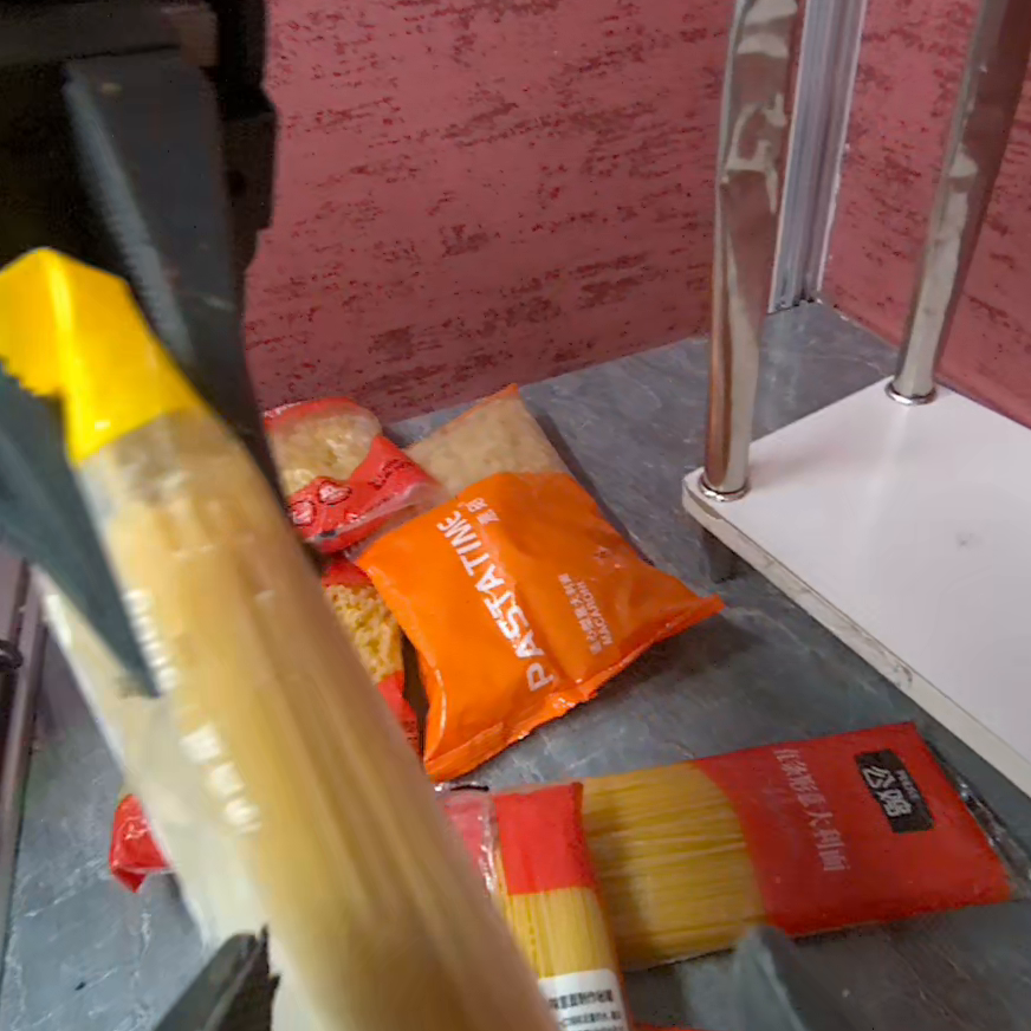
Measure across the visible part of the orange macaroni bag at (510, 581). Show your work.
Physical size ~ 14.1 cm
Edge pixels: (458, 494), (583, 702)
Size in pixels = sqrt((583 - 458)**2 + (702 - 494)**2) = 243 px
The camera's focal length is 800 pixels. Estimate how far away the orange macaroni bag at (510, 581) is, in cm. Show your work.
Distance = focal length * physical size / size in pixels = 800 * 14.1 / 243 = 46.4 cm
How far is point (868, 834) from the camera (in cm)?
35.3
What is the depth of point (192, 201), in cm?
11.9
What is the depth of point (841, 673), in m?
0.451
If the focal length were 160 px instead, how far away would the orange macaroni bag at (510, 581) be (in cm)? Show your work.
Distance = focal length * physical size / size in pixels = 160 * 14.1 / 243 = 9.3 cm
